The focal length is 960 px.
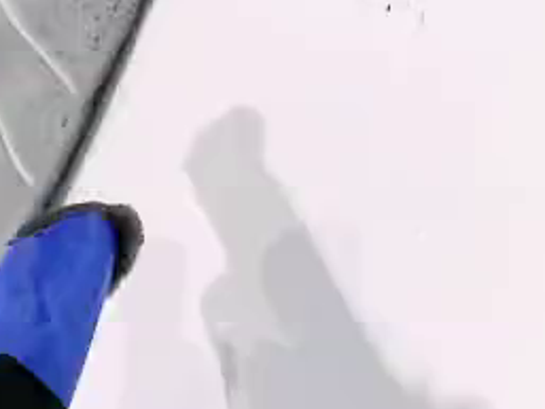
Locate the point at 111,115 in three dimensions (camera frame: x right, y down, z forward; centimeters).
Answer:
(-3.2, -1.8, 18.8)

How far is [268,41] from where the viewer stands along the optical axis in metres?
0.155

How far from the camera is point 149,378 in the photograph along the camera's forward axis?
0.171m

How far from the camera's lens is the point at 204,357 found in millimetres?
160

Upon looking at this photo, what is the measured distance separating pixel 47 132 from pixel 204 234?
0.057 m

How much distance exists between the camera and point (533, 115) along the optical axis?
0.394 feet

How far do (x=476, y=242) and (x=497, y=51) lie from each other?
24 mm

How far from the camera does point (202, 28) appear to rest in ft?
0.552

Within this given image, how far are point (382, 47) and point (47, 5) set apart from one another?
3.86 inches

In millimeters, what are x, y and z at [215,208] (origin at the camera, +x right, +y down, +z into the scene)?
(-10, 1, 161)

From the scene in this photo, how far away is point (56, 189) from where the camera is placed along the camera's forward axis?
20.1 centimetres

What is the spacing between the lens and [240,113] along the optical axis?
6.25 inches

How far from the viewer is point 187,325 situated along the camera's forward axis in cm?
16.4

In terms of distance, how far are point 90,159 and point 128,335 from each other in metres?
0.038

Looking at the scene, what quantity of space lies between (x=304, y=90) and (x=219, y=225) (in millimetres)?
28

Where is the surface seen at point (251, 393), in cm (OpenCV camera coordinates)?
(-0.3, 2.9, 15.2)

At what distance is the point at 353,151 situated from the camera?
140mm

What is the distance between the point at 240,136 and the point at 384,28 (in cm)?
3.3
